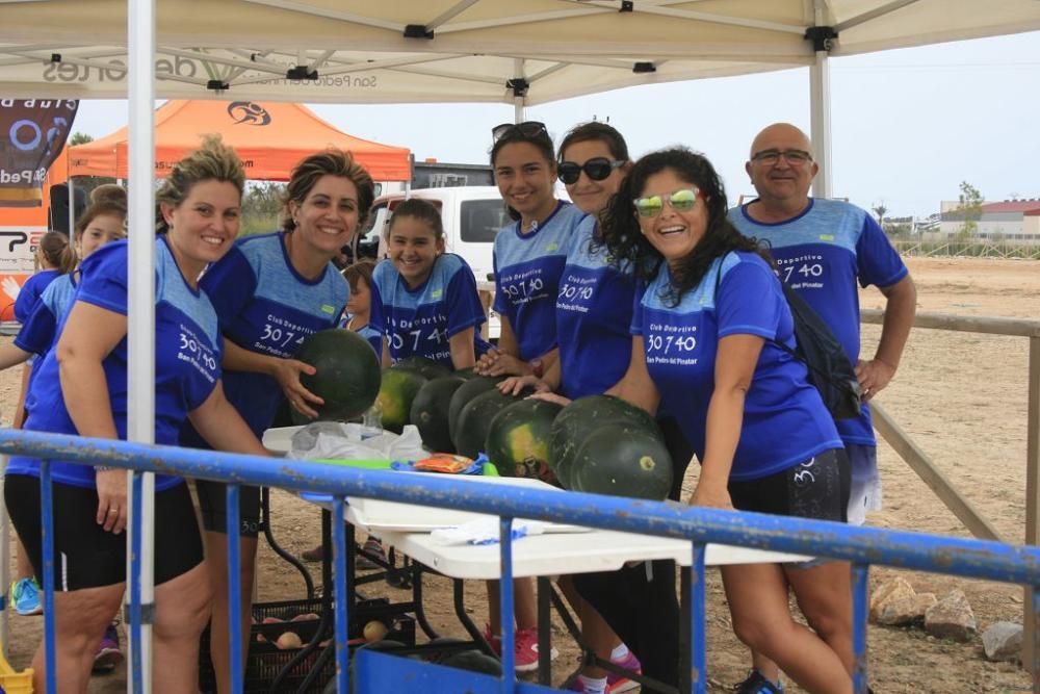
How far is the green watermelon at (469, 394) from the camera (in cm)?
401.6
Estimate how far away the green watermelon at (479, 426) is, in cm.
382.6
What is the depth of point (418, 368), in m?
4.586
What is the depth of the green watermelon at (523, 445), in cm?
353.9
